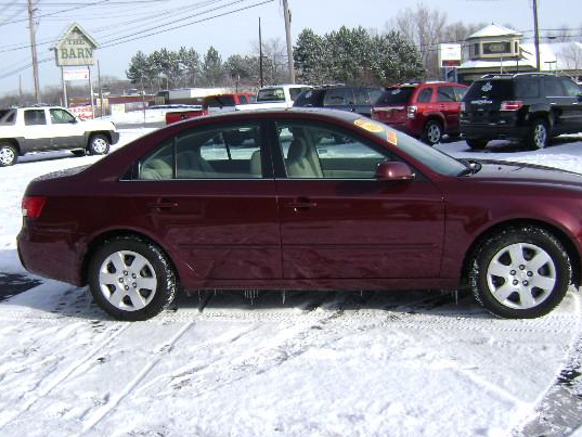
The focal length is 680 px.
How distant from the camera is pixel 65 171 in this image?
5.65 m

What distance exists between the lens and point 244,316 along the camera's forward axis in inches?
204

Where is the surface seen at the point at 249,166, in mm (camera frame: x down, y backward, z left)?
(-383, -5024, 303)

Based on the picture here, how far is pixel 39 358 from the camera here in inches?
180

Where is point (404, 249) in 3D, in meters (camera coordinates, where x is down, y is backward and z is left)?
(0.22, -4.75, -0.80)

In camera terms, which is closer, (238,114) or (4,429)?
(4,429)

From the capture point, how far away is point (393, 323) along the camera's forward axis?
482 centimetres

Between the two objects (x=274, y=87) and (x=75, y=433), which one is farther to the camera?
(x=274, y=87)

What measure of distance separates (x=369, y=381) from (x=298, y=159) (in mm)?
1784

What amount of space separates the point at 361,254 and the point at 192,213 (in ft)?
4.14

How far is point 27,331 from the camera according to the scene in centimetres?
514

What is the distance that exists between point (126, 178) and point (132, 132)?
101 feet

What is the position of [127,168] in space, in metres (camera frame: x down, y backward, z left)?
(-0.38, -5.18, 1.24)

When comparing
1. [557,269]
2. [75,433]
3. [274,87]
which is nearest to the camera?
[75,433]

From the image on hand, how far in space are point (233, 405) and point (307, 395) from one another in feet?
1.34

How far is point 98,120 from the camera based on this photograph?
21383mm

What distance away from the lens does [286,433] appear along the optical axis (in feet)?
11.1

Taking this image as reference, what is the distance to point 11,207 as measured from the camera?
11.3 m

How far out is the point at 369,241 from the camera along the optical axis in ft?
15.6

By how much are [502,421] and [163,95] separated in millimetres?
79786

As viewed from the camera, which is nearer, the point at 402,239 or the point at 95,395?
the point at 95,395

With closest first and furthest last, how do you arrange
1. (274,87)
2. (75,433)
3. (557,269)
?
(75,433) → (557,269) → (274,87)

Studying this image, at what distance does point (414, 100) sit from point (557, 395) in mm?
14938
